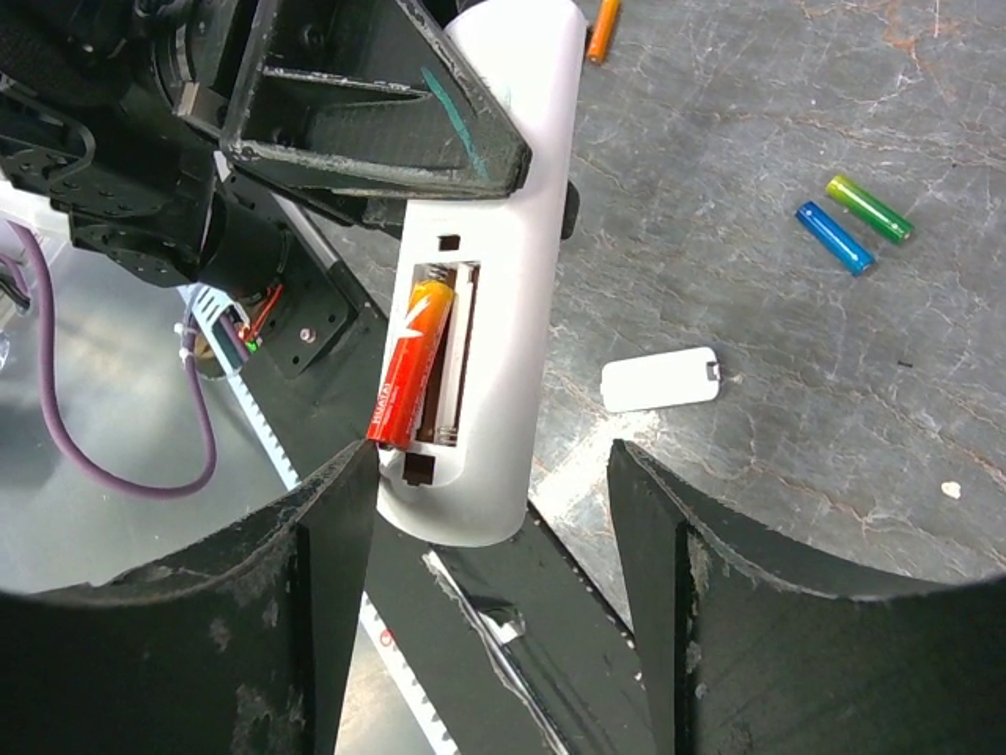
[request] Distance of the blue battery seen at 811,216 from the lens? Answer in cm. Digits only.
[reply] 29.3
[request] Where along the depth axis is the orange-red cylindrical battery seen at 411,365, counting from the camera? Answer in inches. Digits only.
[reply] 5.8
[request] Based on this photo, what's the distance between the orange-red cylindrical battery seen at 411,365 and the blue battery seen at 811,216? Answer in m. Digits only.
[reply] 0.237
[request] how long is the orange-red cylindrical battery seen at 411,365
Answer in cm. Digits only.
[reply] 4.2
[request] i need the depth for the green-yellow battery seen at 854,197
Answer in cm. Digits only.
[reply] 28.6
